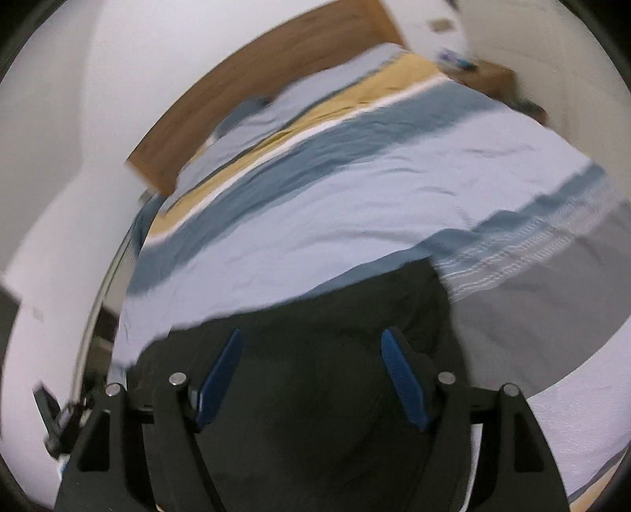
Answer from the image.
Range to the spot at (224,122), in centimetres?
107 centimetres
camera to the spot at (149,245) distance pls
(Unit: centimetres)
103 centimetres
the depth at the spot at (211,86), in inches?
37 inches
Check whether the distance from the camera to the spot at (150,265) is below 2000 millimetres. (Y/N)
Y
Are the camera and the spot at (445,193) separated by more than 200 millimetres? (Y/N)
Y
